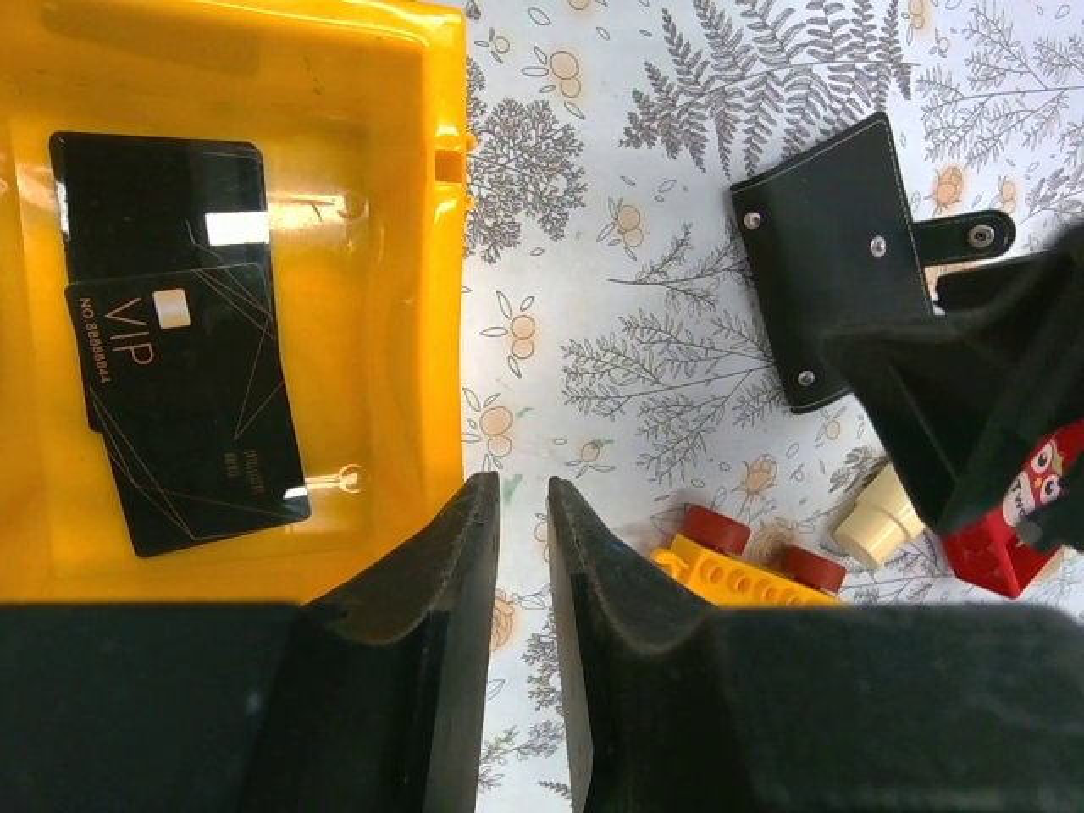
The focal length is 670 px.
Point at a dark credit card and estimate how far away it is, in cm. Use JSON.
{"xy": [178, 348], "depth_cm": 20.0}
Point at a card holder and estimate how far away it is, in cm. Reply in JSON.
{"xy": [837, 253], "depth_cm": 28.0}
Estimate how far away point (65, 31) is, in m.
0.155
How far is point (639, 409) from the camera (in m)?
0.276
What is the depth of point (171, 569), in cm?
21.3
